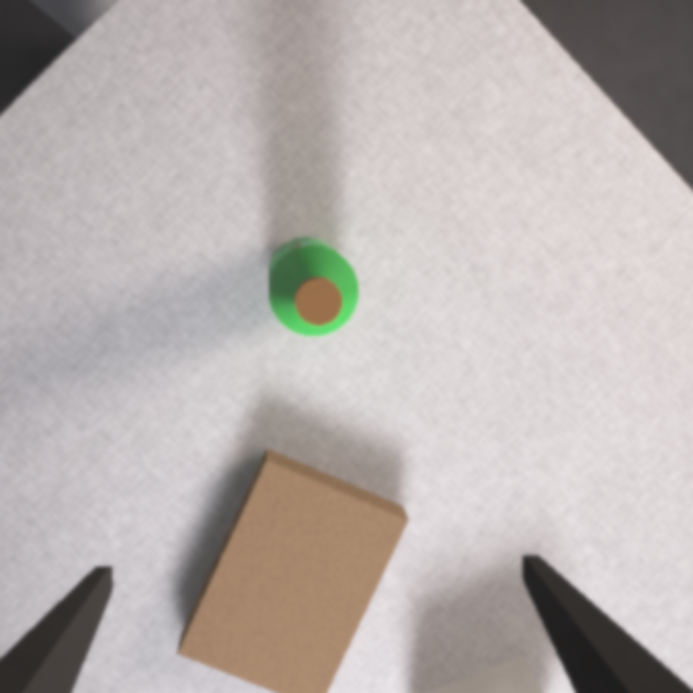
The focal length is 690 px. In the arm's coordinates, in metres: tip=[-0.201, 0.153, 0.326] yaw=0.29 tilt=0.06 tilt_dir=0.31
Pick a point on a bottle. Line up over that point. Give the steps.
Bottle: pixel (312, 288)
Spot straight below the gripper: (284, 315)
Error right in the picture ≈ 0.018 m
Error up in the picture ≈ 0.024 m
Picture right, in the arm's axes = (cos(yaw), sin(yaw)) = (cos(0.29), sin(0.29)) = (0.958, 0.286)
Picture up, in the arm's axes = (-sin(yaw), cos(yaw)) = (-0.286, 0.958)
Move = error right × picture right + error up × picture up = 0.018 × (0.958, 0.286) + 0.024 × (-0.286, 0.958) = (0.010, 0.028) m
New position = tip + move = (-0.201, 0.153) + (0.010, 0.028) = (-0.191, 0.181) m
Length of the move = √(0.010² + 0.028²) = 0.030 m
Lined up before the move (within 0.02 m)? 0.030 ≥ 0.02, so no
